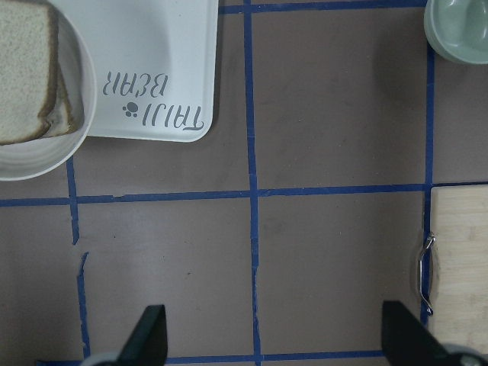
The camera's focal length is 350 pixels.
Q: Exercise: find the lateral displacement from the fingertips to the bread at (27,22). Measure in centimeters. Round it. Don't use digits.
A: left by twenty-four centimetres
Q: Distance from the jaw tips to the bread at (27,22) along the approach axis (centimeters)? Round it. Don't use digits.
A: twenty-three centimetres
